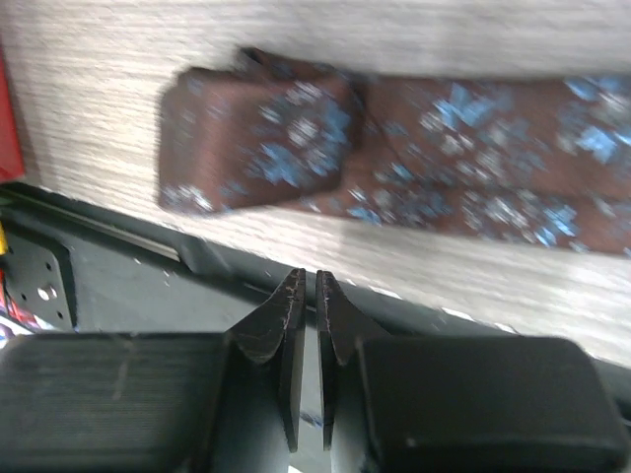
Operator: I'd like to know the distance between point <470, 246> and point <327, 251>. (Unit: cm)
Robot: 5.8
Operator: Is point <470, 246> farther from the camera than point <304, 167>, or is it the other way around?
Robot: point <470, 246>
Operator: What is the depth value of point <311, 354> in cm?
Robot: 19.2
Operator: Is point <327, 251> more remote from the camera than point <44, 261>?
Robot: no
